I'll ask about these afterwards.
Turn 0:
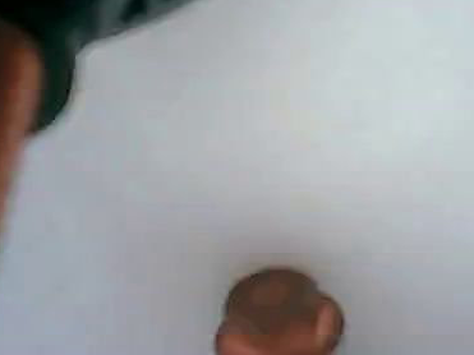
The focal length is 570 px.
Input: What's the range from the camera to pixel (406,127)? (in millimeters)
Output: About 77mm.
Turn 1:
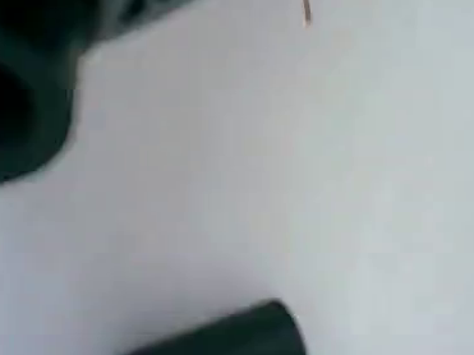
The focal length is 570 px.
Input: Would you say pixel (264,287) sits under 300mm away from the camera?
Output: Yes.
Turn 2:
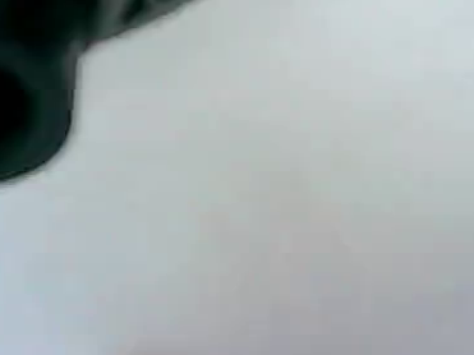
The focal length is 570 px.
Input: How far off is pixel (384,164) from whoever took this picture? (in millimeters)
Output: About 110mm.
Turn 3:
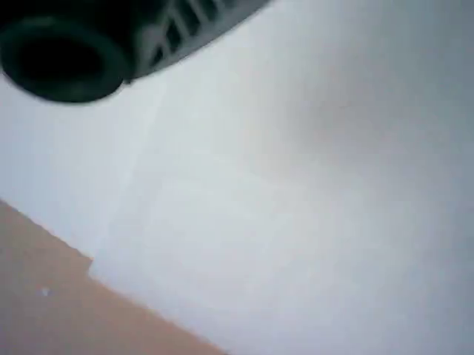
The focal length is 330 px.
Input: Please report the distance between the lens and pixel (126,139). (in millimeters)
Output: About 183mm.
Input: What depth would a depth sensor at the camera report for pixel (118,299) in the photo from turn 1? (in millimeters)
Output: About 126mm.
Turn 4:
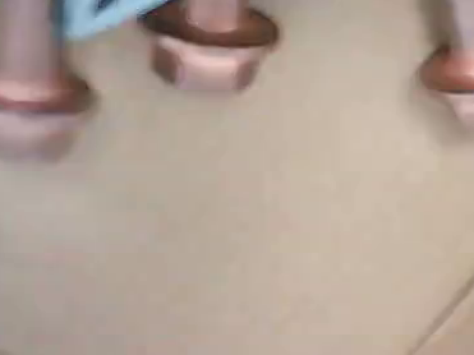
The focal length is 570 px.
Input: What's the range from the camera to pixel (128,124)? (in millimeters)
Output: About 109mm.
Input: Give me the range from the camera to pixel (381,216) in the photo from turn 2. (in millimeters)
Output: About 113mm.
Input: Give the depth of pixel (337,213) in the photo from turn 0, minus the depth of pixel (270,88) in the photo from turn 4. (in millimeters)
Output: -22mm.
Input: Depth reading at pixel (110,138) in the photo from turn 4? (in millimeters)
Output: About 111mm.
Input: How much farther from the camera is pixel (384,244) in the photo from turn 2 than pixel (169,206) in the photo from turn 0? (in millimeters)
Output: 29mm.
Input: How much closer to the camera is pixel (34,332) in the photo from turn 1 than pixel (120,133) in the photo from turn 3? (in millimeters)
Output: 59mm.
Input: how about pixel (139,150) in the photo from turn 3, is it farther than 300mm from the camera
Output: No.
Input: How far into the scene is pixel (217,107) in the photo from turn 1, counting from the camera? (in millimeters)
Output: About 123mm.
